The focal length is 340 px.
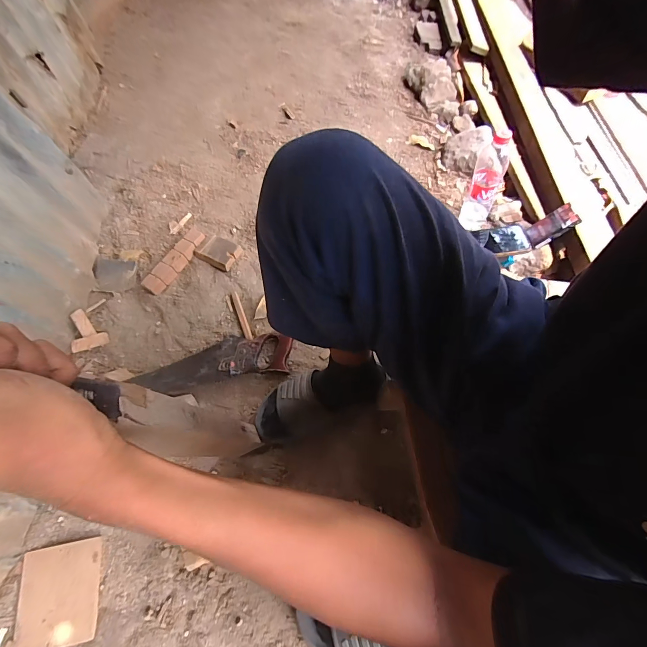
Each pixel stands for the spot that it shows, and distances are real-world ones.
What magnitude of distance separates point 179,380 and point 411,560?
56.9 cm

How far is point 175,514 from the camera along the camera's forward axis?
176mm

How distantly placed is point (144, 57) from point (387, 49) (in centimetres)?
91.1

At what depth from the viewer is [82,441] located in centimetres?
15.5

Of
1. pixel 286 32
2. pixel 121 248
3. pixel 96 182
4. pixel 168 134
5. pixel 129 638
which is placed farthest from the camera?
pixel 286 32

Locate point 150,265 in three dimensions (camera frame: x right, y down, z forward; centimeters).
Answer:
(-42.8, -14.0, 82.8)

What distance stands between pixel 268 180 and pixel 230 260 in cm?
56.1

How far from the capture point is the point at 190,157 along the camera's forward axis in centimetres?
103.0

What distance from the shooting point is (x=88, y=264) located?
2.634 ft

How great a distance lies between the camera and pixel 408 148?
997mm

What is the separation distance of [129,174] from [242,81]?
1.870 feet

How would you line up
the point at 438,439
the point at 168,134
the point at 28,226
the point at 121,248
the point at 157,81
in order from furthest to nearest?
the point at 157,81
the point at 168,134
the point at 121,248
the point at 28,226
the point at 438,439

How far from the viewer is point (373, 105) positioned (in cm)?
109.8

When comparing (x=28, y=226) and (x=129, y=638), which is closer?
(x=129, y=638)

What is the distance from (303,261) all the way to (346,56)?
1326mm

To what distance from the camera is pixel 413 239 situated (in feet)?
0.916

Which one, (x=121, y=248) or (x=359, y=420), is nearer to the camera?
(x=359, y=420)

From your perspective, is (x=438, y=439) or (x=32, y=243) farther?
(x=32, y=243)

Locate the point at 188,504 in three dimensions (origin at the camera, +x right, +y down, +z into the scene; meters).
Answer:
(-0.074, 0.099, 0.181)

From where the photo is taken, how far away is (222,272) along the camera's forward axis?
2.706ft

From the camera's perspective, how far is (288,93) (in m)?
1.171

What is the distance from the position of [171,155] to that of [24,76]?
391 millimetres

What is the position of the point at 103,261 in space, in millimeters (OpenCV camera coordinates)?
(-553, -154, 842)
